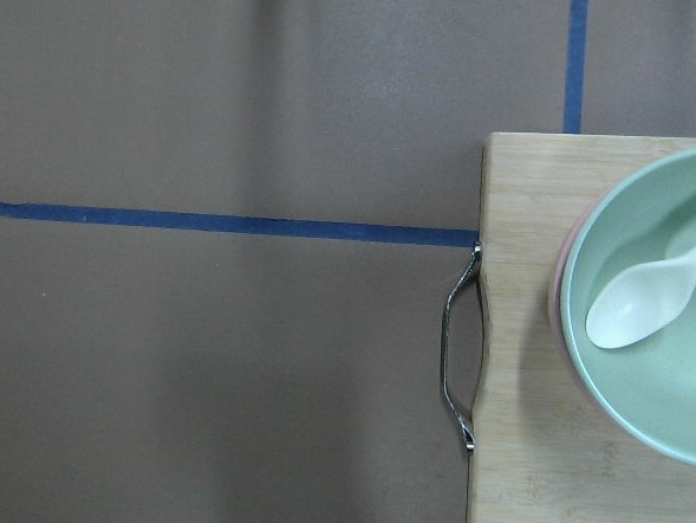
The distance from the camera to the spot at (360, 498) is 12.5 in.
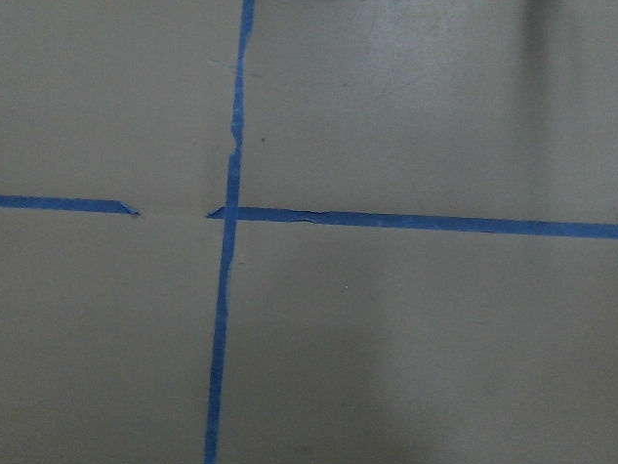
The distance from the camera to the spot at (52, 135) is 14.4 in.
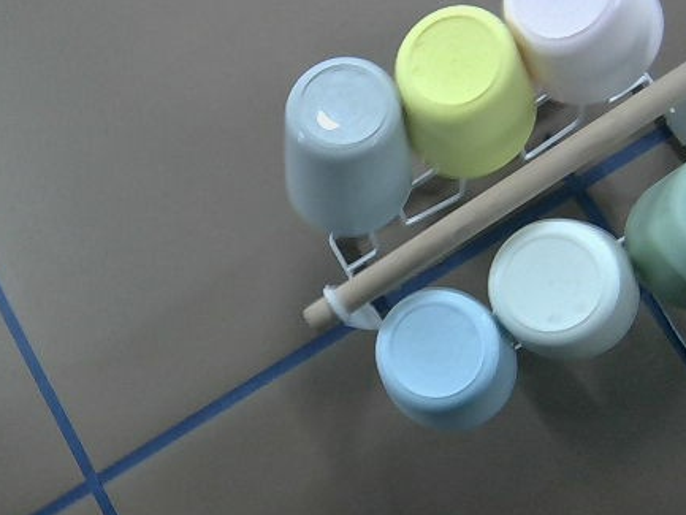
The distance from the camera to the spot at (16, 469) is 21.6 in.
